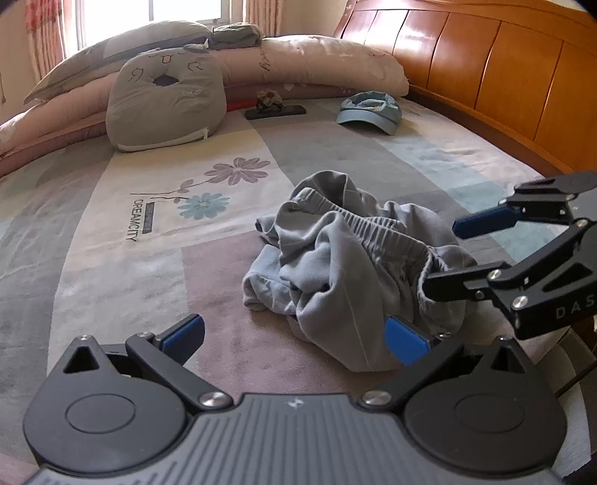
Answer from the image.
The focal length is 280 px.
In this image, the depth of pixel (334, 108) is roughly 74.7 cm.
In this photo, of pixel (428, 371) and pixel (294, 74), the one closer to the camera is pixel (428, 371).
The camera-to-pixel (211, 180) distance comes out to 42.2 cm.
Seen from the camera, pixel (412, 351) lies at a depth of 11.1 cm.
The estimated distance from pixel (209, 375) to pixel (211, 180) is 31.5 cm.
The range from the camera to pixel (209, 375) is 20.0 cm.
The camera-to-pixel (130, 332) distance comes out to 21.9 cm.
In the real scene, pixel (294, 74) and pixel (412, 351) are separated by 86.8 cm, point to point.
